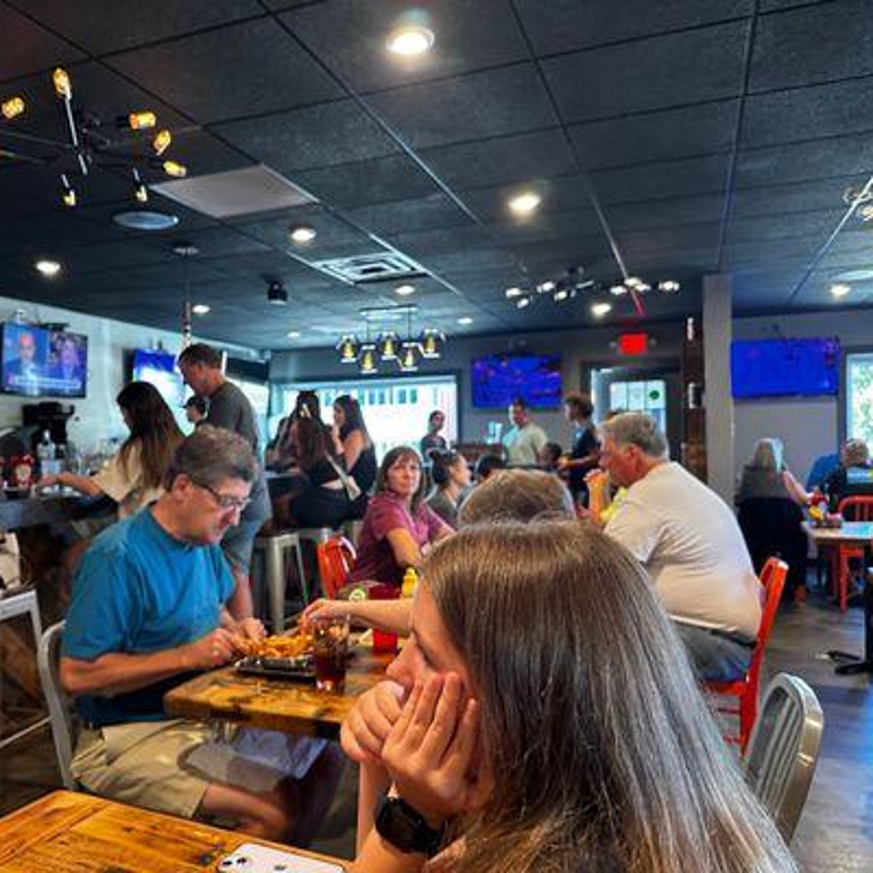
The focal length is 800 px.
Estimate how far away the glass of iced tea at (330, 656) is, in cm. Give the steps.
Opposite edges: (330, 621), (330, 692)
True size: about 15.8 cm
Apparent size = 692 - 621 = 71 px
Distance from the camera = focal length * true size / apparent size = 800 * 15.8 / 71 = 178.0 cm
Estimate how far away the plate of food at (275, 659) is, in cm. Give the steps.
Opposite edges: (234, 666), (315, 666)
True size: about 19.3 cm
Apparent size = 315 - 234 = 81 px
Distance from the camera = focal length * true size / apparent size = 800 * 19.3 / 81 = 190.6 cm
